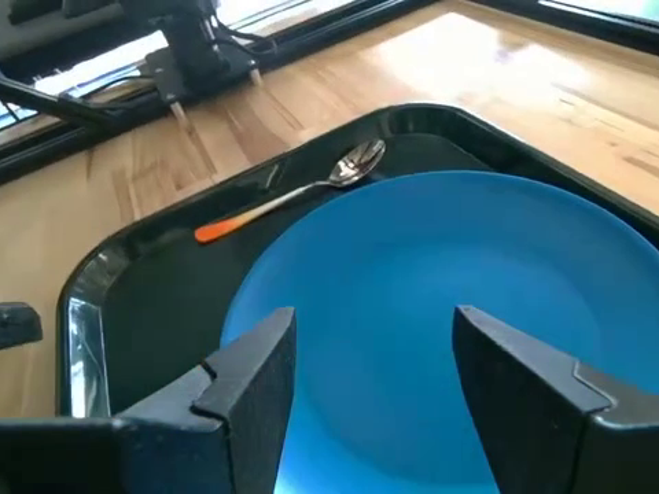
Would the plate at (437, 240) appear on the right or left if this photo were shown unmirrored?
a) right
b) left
a
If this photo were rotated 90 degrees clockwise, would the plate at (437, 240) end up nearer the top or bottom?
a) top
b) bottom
b
